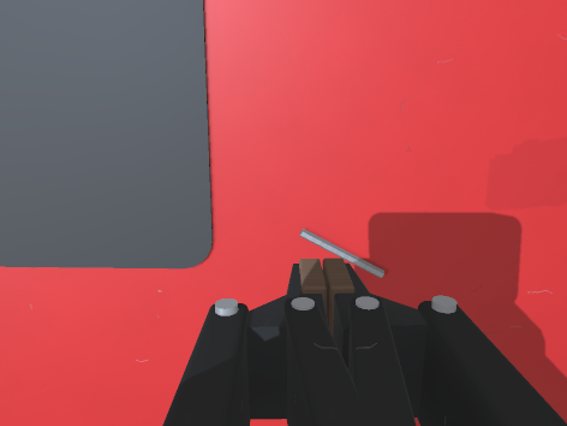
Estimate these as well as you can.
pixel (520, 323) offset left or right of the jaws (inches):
right by 5
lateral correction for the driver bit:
right
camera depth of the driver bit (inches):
8
